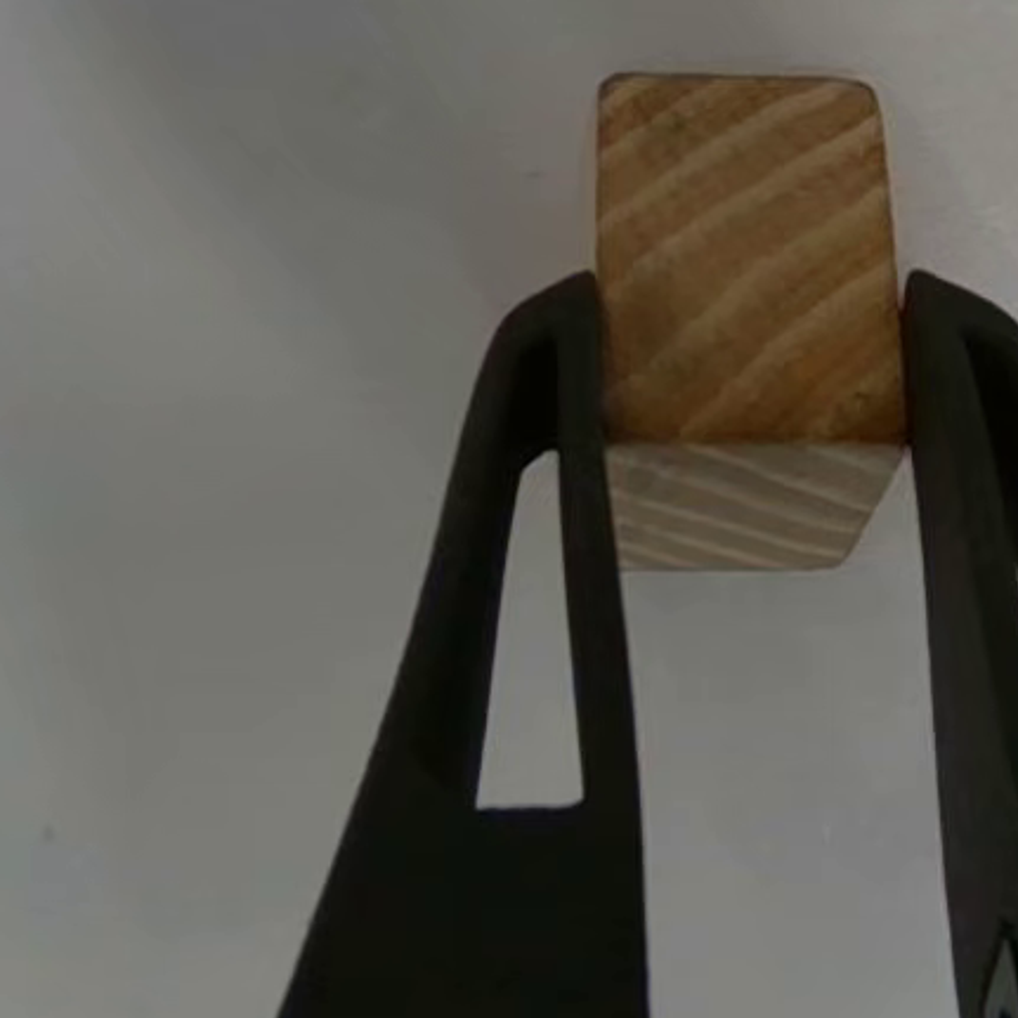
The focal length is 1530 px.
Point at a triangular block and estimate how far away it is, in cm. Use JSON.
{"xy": [749, 256], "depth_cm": 12.0}
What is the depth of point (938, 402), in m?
0.11
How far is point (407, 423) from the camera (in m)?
0.15
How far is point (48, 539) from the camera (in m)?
0.15
